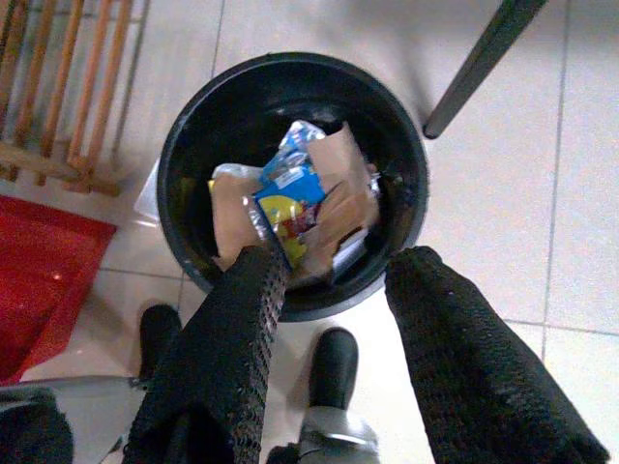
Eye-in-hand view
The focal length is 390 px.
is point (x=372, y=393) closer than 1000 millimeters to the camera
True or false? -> True.
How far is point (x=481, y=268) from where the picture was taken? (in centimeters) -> 60.4 centimeters.
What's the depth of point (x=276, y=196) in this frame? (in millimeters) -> 470 millimeters.
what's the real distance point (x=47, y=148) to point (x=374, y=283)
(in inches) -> 21.4 inches.
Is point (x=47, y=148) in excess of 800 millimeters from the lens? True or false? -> False.
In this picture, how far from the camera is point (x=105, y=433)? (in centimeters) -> 36.3 centimeters.
